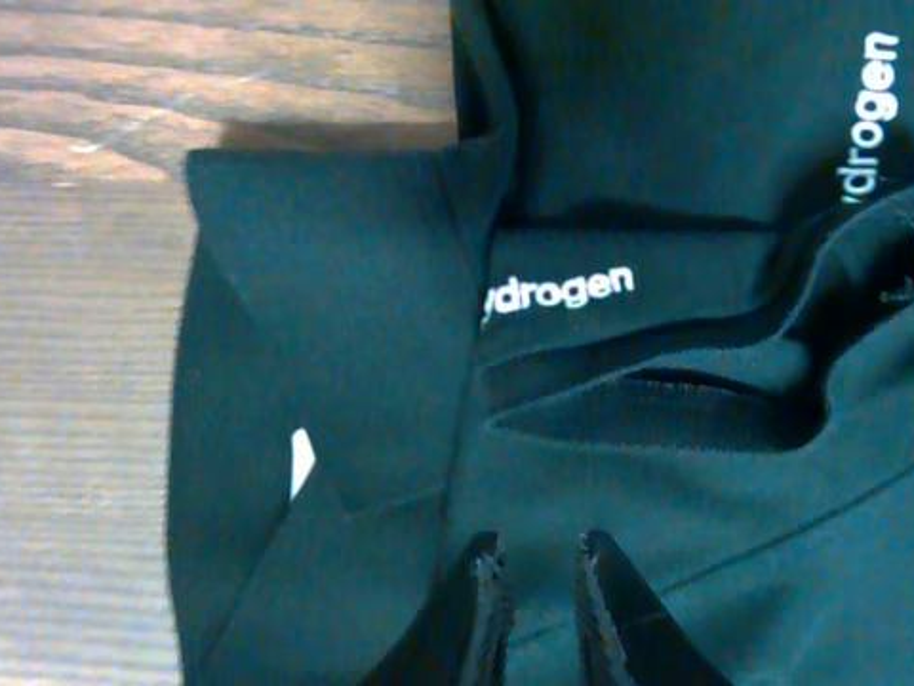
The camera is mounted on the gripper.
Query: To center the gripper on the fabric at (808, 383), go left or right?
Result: right
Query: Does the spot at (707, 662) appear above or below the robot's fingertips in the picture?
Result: below
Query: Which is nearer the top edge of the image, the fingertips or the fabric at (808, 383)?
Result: the fabric at (808, 383)
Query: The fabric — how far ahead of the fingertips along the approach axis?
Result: roughly 8.6 centimetres
